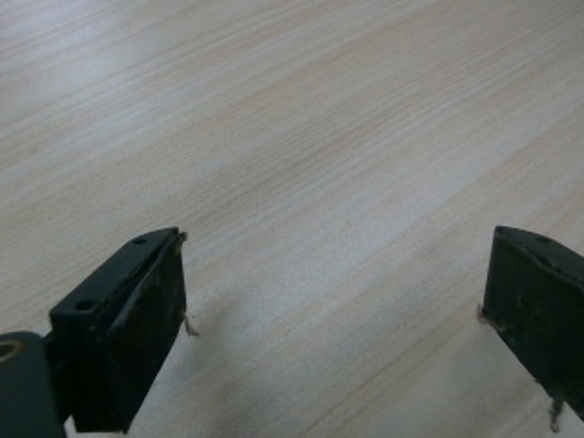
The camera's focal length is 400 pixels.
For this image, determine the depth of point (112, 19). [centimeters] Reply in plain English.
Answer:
In this image, the depth of point (112, 19) is roughly 17.8cm.
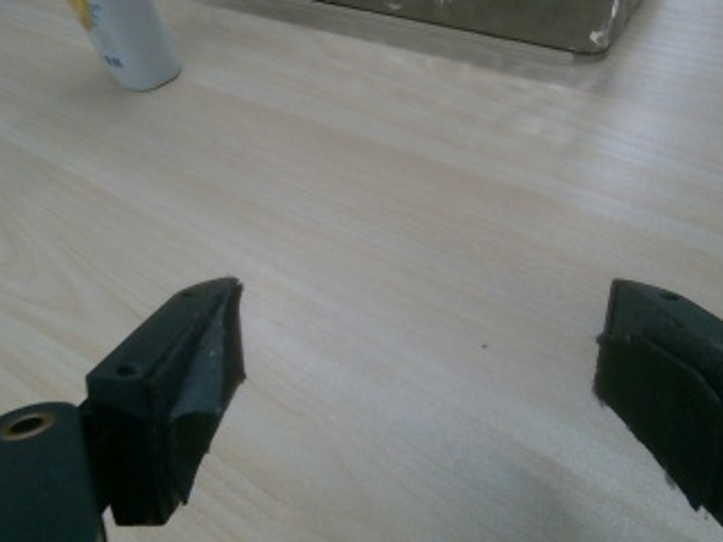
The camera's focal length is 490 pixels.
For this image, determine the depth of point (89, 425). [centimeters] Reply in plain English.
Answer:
In this image, the depth of point (89, 425) is roughly 6.6cm.
